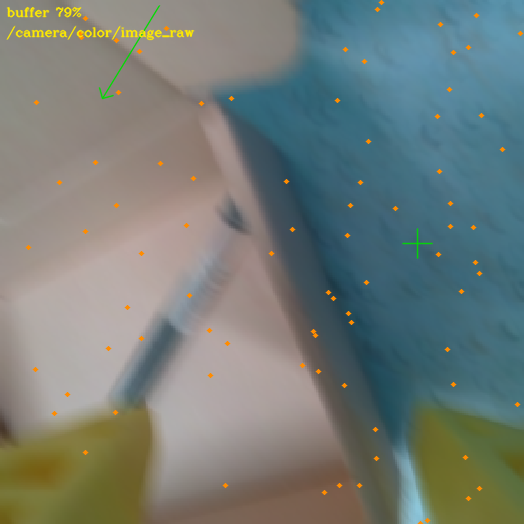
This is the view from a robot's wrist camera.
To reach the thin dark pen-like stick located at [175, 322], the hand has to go left.
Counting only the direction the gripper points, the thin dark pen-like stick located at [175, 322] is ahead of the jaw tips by 6 cm.
